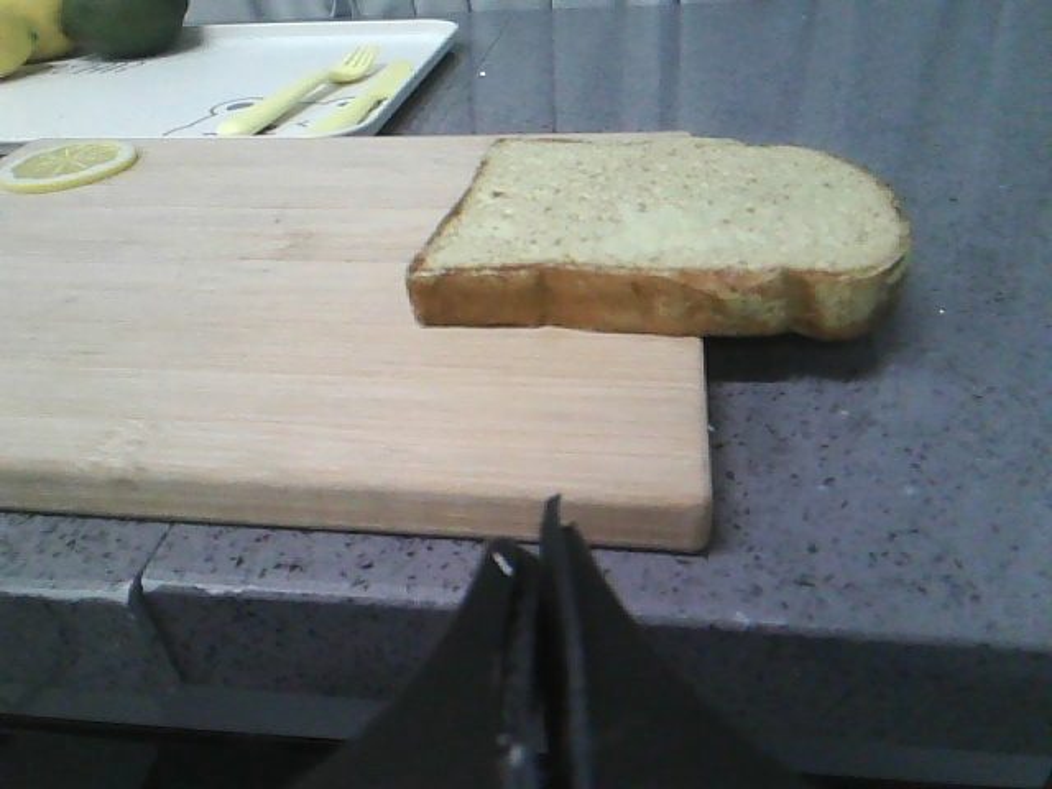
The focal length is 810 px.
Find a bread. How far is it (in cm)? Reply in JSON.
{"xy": [669, 234], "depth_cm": 24.5}
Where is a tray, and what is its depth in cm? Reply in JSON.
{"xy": [176, 94], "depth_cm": 52.4}
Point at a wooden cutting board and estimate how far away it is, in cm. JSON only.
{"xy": [217, 357], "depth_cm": 23.6}
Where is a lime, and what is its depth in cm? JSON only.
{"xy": [110, 28], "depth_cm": 58.6}
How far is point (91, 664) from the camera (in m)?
0.201
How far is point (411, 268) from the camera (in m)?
0.234
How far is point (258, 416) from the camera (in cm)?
21.2
